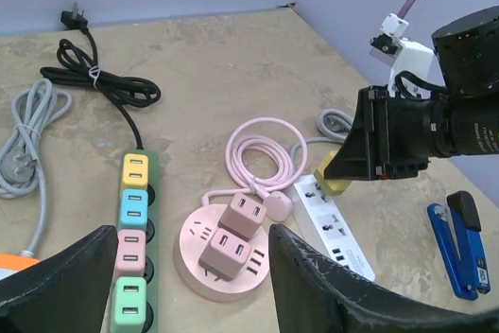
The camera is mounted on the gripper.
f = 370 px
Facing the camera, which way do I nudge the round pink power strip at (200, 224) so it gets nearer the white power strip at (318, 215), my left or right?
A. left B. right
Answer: A. left
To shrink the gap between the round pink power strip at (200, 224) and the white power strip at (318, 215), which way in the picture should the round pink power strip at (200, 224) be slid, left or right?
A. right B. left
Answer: A. right
